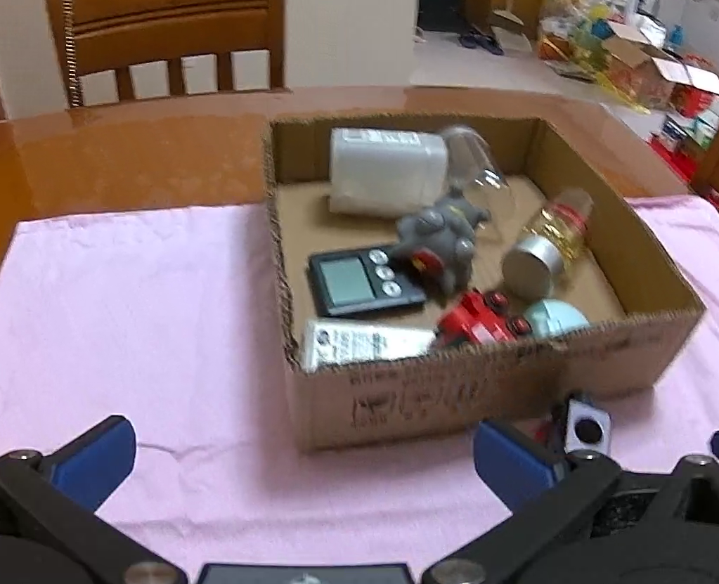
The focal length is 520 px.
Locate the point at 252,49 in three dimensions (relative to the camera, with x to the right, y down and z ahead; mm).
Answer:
(-163, -388, 760)

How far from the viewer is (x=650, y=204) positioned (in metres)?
0.47

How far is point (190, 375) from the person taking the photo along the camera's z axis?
11.67 inches

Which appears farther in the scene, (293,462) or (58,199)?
(58,199)

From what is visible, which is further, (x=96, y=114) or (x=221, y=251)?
(x=96, y=114)

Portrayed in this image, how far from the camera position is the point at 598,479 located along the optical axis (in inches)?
3.38

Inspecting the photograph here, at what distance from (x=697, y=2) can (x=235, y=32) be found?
4584 mm

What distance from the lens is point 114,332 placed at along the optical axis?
31.3 cm

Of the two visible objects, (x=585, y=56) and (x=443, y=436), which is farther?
(x=585, y=56)

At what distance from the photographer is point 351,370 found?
219 mm

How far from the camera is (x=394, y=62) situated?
2.08 metres

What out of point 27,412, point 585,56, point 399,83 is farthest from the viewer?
point 585,56

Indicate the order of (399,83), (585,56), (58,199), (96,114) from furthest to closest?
1. (585,56)
2. (399,83)
3. (96,114)
4. (58,199)

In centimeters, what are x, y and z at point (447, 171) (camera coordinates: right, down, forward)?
(6.6, -8.8, 37.7)

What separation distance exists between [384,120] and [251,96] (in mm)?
247

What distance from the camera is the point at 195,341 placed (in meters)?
0.32

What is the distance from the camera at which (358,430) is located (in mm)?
258

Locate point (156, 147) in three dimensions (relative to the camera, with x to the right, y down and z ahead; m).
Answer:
(-0.202, -0.147, 0.485)

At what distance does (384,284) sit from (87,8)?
67.3 cm

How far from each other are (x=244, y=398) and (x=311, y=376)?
88 mm

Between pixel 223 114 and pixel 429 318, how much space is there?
358mm

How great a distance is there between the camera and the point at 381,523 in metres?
0.24

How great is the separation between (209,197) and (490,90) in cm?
42.4
